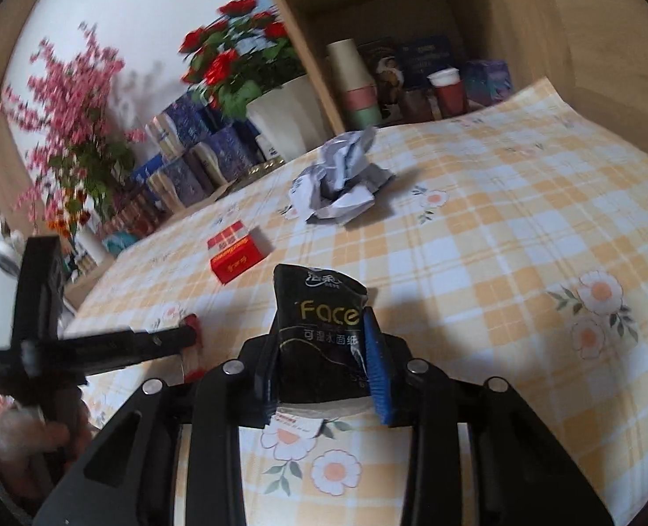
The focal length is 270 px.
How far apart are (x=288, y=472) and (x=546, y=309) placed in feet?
0.583

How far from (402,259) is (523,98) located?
46.6cm

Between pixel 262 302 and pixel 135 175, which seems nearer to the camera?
pixel 262 302

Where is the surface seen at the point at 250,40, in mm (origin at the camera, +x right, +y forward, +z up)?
(-166, 440, 494)

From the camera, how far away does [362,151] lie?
232 mm

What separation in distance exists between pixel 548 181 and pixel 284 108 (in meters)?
0.457

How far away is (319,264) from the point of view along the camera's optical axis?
249 millimetres

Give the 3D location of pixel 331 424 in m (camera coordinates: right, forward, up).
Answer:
(0.004, 0.133, -0.091)

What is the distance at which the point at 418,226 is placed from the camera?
231 mm

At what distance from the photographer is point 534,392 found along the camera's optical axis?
0.311 feet

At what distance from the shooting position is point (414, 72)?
56.4 cm

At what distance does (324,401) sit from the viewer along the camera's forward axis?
0.298 ft

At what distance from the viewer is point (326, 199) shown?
0.861 feet

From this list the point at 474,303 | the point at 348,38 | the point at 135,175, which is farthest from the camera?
the point at 135,175

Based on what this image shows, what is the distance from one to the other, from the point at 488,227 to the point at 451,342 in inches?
4.32

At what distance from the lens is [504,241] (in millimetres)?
175

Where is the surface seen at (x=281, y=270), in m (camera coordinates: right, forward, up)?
(-0.019, 0.122, -0.003)

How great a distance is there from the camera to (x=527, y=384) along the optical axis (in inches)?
3.94

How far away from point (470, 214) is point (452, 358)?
13.7cm

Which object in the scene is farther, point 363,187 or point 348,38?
point 348,38

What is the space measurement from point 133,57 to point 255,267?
1100 millimetres

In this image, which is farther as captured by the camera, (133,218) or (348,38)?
(133,218)

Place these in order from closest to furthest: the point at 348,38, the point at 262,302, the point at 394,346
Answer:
the point at 394,346, the point at 262,302, the point at 348,38
